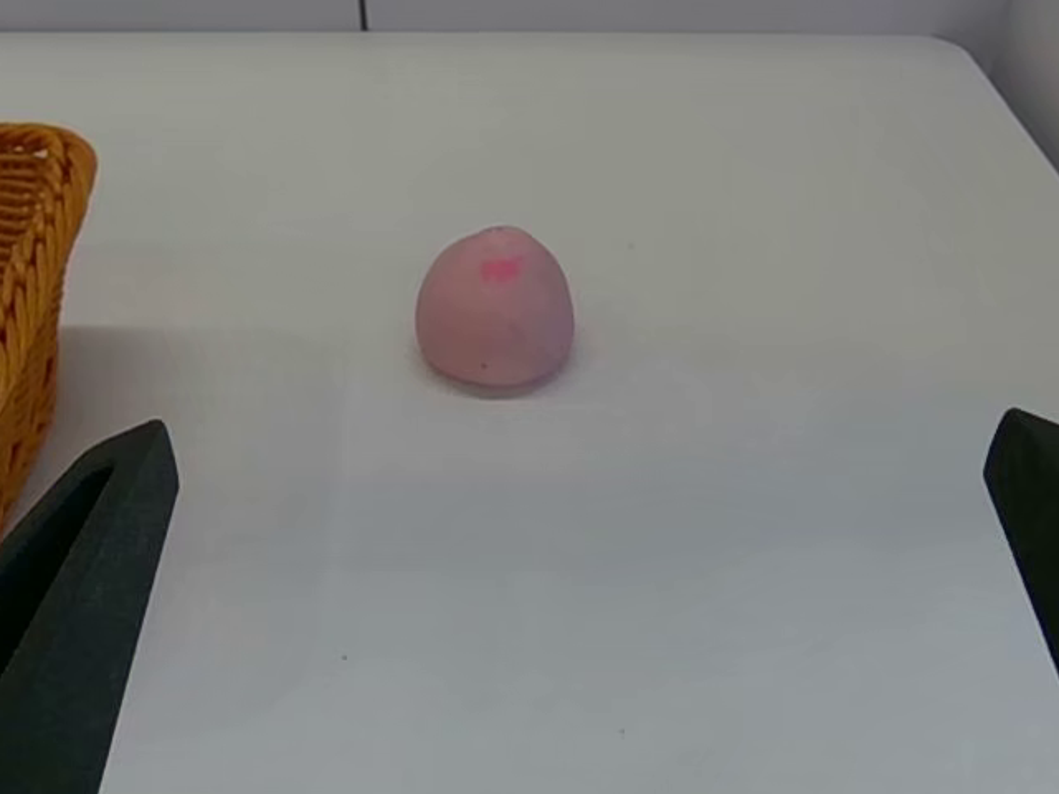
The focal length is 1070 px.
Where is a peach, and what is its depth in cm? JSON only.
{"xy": [496, 311], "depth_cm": 37.6}
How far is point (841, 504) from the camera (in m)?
0.353
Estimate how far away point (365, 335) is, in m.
0.426
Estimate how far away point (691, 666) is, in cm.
30.5
